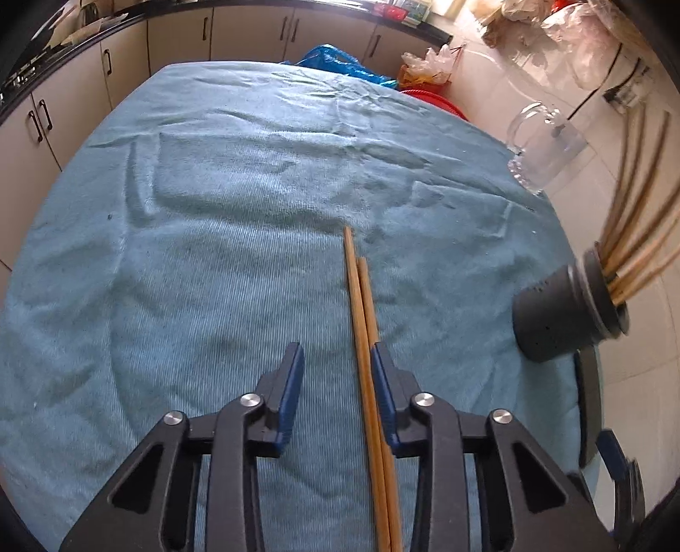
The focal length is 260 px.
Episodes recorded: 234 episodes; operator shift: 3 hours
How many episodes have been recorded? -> 234 episodes
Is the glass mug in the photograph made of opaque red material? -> No, it is clear.
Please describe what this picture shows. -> A black two-fingered gripper is positioned above a blue cloth-covered table on which lie two wooden sticks, with a dark container of similar sticks and a clear mug to the right and kitchen cabinets in the background.
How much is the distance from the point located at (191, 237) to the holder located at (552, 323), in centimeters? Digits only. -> 27.0
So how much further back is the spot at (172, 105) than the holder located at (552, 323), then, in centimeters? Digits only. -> 4.1
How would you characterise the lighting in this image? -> The scene is lit fairly evenly overall, with a brighter area towards the upper right.
